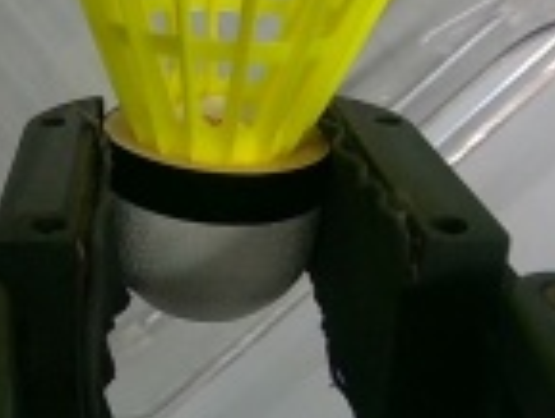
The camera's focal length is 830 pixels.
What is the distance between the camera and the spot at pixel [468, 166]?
Around 230 mm.
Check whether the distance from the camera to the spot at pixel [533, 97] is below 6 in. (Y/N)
N.
